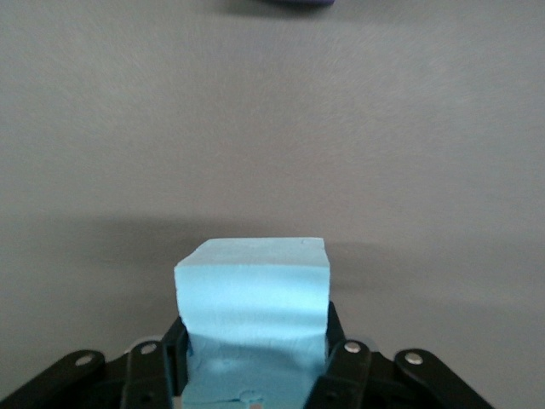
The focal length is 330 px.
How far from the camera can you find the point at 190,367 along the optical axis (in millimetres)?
128

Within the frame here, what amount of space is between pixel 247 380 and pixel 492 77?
9.44 inches

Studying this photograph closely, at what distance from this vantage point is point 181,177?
0.232 m

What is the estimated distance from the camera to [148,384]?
0.091 m

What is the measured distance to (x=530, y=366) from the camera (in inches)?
9.76

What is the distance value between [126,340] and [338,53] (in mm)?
259

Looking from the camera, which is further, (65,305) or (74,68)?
(65,305)

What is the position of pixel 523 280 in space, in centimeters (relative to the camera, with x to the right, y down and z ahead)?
(18.2, 5.5, 23.9)

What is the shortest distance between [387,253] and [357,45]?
0.477 feet

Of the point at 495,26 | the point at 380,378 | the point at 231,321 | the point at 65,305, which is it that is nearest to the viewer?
the point at 380,378

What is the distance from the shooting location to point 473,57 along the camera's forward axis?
21.9 centimetres

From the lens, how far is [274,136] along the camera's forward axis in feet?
0.747

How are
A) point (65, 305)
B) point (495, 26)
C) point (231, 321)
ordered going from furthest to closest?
point (65, 305) > point (495, 26) > point (231, 321)

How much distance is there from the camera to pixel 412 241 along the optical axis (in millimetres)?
236

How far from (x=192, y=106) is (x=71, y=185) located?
0.343 feet

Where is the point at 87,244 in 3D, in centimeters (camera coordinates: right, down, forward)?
(-13.7, 2.8, 24.0)

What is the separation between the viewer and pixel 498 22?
8.49 inches

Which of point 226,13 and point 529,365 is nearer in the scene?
point 226,13

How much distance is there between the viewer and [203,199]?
0.768ft

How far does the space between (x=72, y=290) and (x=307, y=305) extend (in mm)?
206

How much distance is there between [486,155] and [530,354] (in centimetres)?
15.5

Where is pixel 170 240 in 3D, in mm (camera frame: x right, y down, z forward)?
(-75, 25, 238)

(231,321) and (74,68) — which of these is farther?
(74,68)
